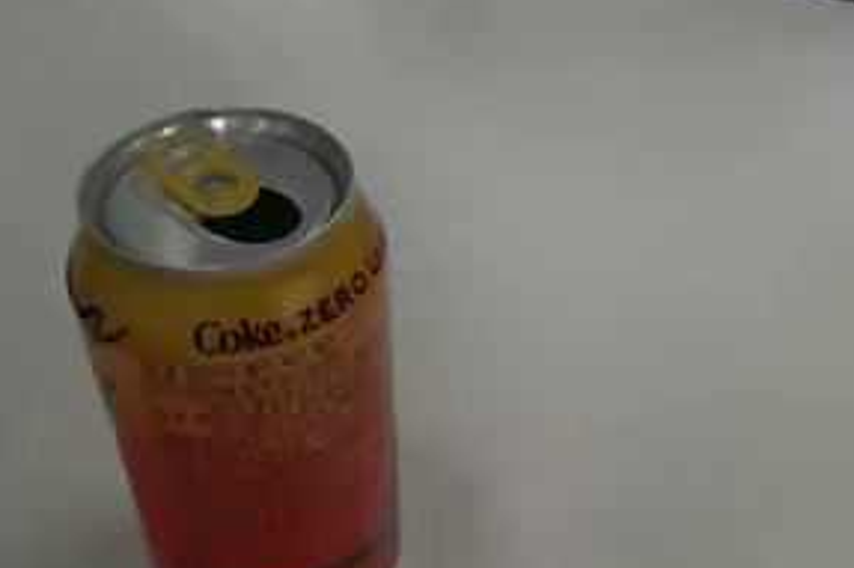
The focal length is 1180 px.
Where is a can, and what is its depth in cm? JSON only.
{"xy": [233, 316], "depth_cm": 21.8}
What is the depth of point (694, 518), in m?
0.33
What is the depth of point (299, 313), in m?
0.22
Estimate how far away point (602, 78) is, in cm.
49.8
